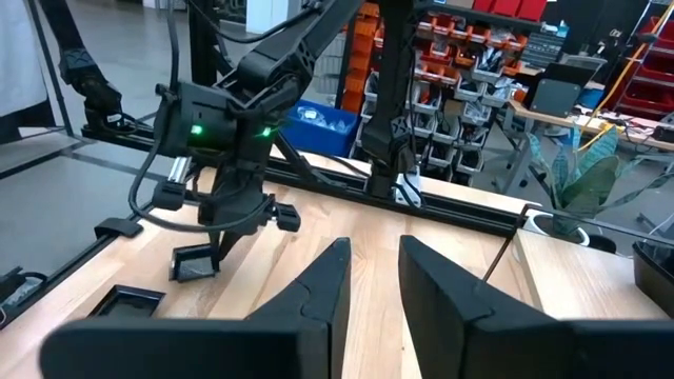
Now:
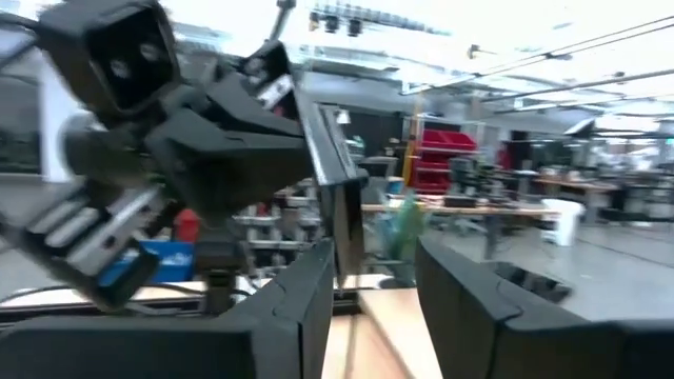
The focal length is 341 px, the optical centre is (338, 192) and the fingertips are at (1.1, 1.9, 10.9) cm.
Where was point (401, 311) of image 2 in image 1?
[550, 259]
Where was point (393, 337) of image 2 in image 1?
[534, 277]
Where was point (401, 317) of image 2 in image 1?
[547, 265]
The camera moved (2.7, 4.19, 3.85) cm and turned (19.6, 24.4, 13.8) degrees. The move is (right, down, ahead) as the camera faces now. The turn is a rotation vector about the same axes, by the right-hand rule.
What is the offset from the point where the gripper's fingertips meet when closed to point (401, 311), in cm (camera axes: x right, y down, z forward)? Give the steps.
Match in image 1: (550, 259)
Lens distortion: small
With the camera's turn undone = (550, 259) rotated by (-19.6, -24.4, -13.8) degrees = (416, 336)
Parallax in y = 336 − 311 = 25 px
Pixels from centre = 336 − 192 = 144 px
Depth = (focal length × move down − pixels from centre × move ahead) ÷ parallax = (341 × 4.19 − 144 × 3.85) ÷ 25 = (1428.79 − 554.4) ÷ 25 = 874.39 ÷ 25 = 35.0 cm
Right of the camera = (x − centre x) × depth ÷ focal length = (401 − 338) × 35.0 ÷ 341 = 6.5 cm
Down from the camera = (y − centre y) × depth ÷ focal length = (311 − 192) × 35.0 ÷ 341 = 12.2 cm
From the fingertips = (right, down, depth) − fingertips = (6.5, 12.2, 35.0) − (1.1, 1.9, 10.9) = (5.4, 10.3, 24.1) cm
Would the fingertips close on that exact spot? no
